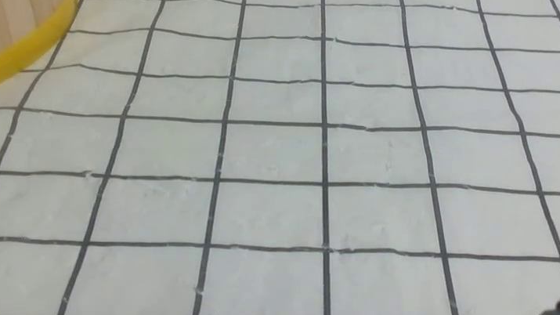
Q1. How far apart are the surface at [315, 9] and the surface at [236, 258] in real space, point to point in centimetres? Spell it out.
A1. Twenty centimetres

Q2. How far is the surface at [504, 153] from me, looking through this camera in centimetres? Spell it out.
A2. Thirty-three centimetres

Q3. Check whether the surface at [315, 9] lies at a greater depth than the surface at [142, 204]. Reply YES or NO.
A3. YES

Q4. Along the viewing direction, how far away is the surface at [171, 198] in centimetres? Spell it out.
A4. Thirty-one centimetres

Q5. Where along the depth axis is the surface at [236, 258], counting from the camera in centimetres? Spell it out.
A5. Twenty-eight centimetres

Q6. From where the camera sits, does the surface at [464, 296] lie nearer than the surface at [439, 123]? Reply YES or NO.
A6. YES

Q7. What is the true 3D distance from the surface at [464, 296] to the surface at [439, 123] in centimetres? Spell it out.
A7. Eleven centimetres

Q8. what's the real distance the surface at [142, 204] to the surface at [504, 153]
Report lengths in centimetres. Spell it out.
A8. Seventeen centimetres

